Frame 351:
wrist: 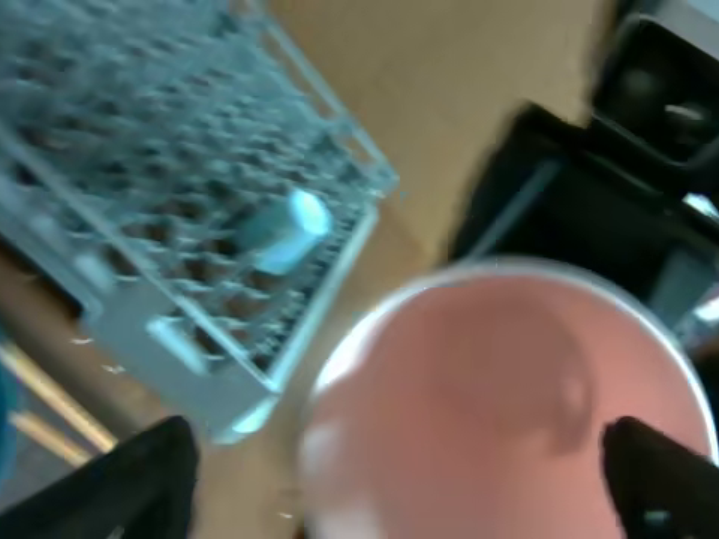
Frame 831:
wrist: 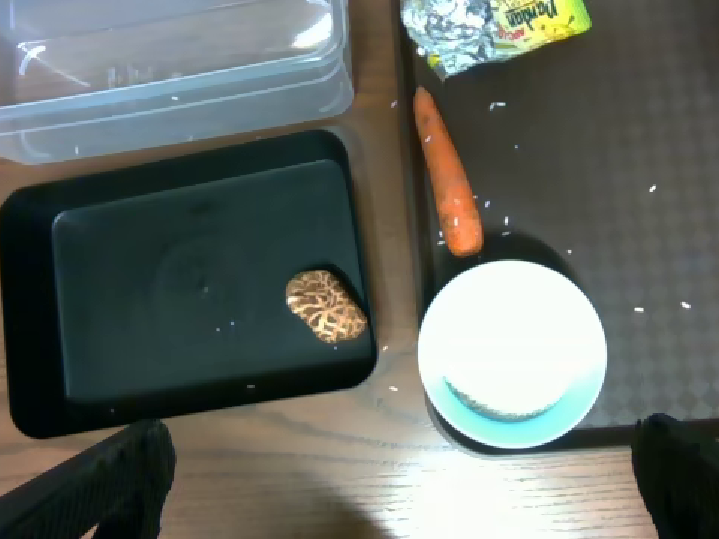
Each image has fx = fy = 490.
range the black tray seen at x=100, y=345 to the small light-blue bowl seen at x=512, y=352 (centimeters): 32.1
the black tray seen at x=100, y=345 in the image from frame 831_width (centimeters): 27.0
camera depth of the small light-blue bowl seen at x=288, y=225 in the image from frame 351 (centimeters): 52.2
